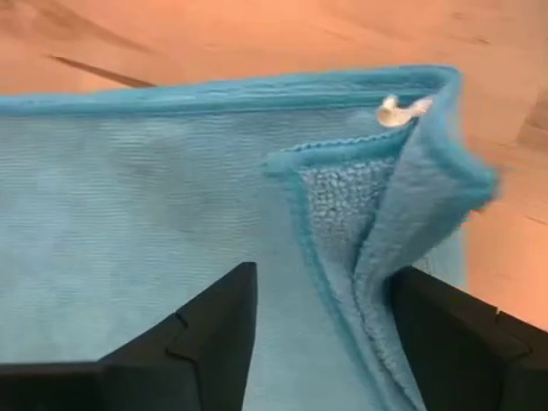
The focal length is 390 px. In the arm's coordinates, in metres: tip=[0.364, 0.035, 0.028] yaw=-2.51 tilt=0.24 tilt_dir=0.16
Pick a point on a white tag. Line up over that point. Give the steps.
White tag: pixel (392, 114)
Spot straight below the gripper: (345, 251)
Offset right in the image ≈ 0.012 m
Offset up in the image ≈ 0.046 m
Image right, in the arm's axes = (cos(yaw), sin(yaw)) = (cos(-2.51), sin(-2.51)) = (-0.807, -0.590)
Image up, in the arm's axes = (-sin(yaw), cos(yaw)) = (0.590, -0.807)
Move = offset right × image right + offset up × image up = 0.012 × (-0.807, -0.590) + 0.046 × (0.590, -0.807) = (0.017, -0.044) m
New position = tip + move = (0.364, 0.035) + (0.017, -0.044) = (0.381, -0.009) m
Distance to move = √(0.017² + (-0.044)²) = 0.047 m
Already lined up (within 0.02 m)? 0.047 ≥ 0.02, so no
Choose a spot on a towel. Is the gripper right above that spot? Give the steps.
Towel: pixel (99, 195)
Spot straight below the gripper: (345, 251)
Offset right in the image ≈ -0.100 m
Offset up in the image ≈ 0.014 m
Image right, in the arm's axes = (cos(yaw), sin(yaw)) = (cos(-2.51), sin(-2.51)) = (-0.807, -0.590)
Image up, in the arm's axes = (-sin(yaw), cos(yaw)) = (0.590, -0.807)
Move = offset right × image right + offset up × image up = -0.100 × (-0.807, -0.590) + 0.014 × (0.590, -0.807) = (0.089, 0.048) m
New position = tip + move = (0.364, 0.035) + (0.089, 0.048) = (0.453, 0.083) m
Distance to move = √(0.089² + 0.048²) = 0.101 m
Lined up (within 0.02 m)? 0.101 ≥ 0.02, so no
